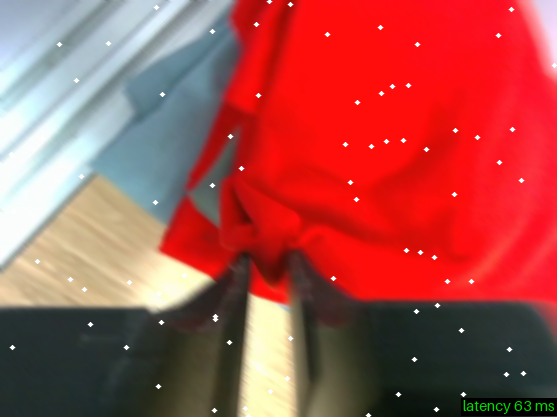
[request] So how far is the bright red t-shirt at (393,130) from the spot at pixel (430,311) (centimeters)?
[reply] 16.4 cm.
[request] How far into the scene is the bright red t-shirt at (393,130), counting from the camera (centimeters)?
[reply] 18.2 cm.
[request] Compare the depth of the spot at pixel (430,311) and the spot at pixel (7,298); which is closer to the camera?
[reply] The spot at pixel (430,311).
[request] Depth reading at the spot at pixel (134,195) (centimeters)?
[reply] 19.5 cm.
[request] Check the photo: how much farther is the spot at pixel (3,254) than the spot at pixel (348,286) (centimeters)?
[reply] 2.5 cm.
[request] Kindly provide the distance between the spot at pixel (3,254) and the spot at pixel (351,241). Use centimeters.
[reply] 19.2 cm.
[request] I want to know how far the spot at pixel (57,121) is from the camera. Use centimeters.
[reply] 19.2 cm.
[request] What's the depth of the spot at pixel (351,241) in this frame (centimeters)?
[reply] 16.7 cm.
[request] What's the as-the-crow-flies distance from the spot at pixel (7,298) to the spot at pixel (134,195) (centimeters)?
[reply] 9.3 cm.
